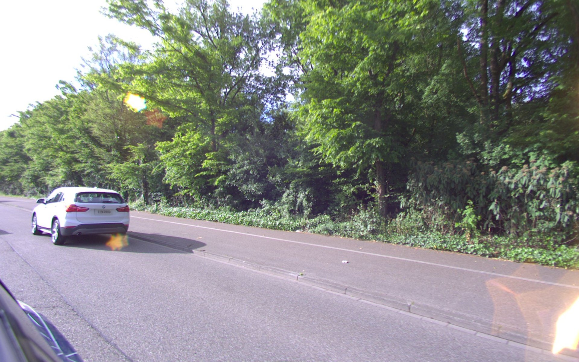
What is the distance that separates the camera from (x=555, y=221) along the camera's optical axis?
7034mm

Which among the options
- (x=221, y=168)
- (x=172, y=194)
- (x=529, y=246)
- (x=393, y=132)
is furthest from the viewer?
(x=172, y=194)

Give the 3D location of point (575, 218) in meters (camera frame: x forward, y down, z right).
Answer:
(6.33, 0.79, 6.11)

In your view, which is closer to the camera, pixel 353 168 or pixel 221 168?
pixel 353 168

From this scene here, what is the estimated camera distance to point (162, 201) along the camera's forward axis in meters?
21.5

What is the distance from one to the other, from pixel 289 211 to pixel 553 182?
7.93 meters

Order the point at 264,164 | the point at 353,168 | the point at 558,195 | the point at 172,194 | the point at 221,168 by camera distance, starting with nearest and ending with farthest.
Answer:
the point at 558,195
the point at 353,168
the point at 264,164
the point at 221,168
the point at 172,194

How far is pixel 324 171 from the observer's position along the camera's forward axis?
1203 cm

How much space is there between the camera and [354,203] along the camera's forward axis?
11.0 metres

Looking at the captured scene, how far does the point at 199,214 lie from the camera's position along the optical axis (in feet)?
49.0

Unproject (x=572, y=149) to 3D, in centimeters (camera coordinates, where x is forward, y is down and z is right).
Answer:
(733, -73, 701)

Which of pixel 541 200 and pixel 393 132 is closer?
pixel 541 200

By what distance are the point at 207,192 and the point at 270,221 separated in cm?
742

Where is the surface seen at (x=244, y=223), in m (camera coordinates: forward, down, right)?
(12.47, 1.74, -1.67)

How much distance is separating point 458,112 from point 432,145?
1.72 metres

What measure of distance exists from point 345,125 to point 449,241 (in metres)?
4.30

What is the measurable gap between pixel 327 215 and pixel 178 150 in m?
10.6

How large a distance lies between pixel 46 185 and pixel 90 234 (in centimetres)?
4225

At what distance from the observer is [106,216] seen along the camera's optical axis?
24.0ft

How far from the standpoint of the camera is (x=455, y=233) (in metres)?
8.63

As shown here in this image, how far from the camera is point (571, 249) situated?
21.7 ft

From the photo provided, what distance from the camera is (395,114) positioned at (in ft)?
34.7

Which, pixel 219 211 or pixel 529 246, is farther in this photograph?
pixel 219 211
